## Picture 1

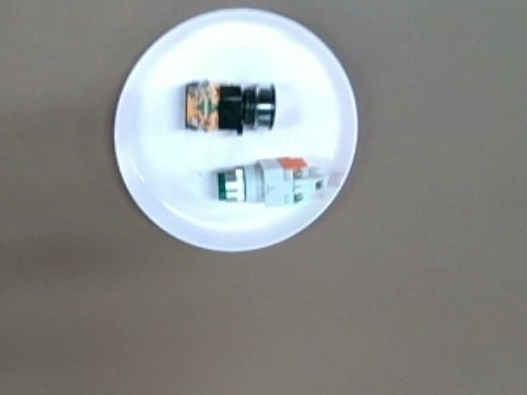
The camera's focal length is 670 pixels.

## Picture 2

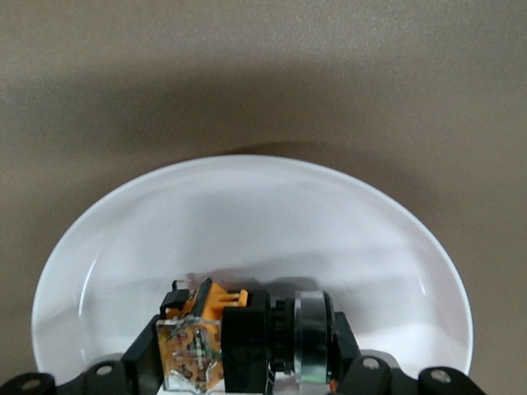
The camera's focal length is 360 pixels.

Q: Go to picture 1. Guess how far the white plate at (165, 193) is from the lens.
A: 535 millimetres.
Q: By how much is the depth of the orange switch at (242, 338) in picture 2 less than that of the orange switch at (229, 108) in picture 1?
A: 374 millimetres.
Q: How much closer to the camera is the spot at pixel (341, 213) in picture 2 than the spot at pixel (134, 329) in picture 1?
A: 426 millimetres.
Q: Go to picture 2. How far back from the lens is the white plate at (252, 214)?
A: 143 millimetres.
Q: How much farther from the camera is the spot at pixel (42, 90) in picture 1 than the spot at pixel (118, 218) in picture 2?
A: 365 millimetres.
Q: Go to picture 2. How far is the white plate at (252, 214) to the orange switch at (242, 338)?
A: 47 millimetres.
